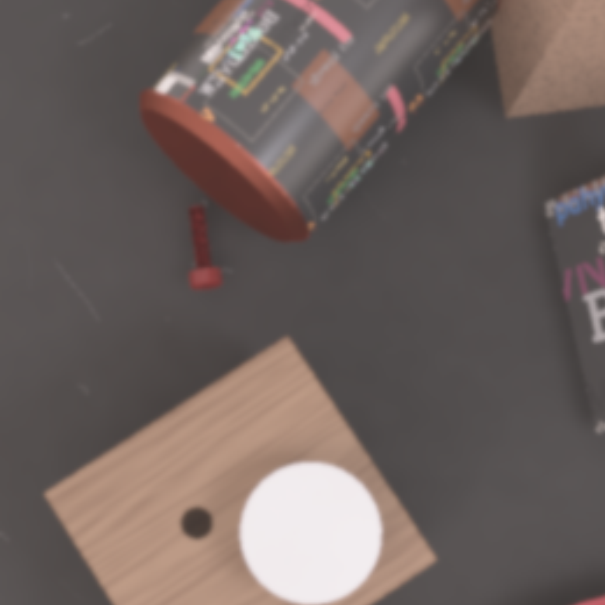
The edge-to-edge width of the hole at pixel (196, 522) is 10 millimeters.
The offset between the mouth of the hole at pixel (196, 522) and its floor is 16 millimeters.
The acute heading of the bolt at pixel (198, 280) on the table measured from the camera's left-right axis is 82 degrees.
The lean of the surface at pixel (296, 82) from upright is 79 degrees.
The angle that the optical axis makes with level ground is 79 degrees.
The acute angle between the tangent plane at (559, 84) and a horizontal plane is 90 degrees.
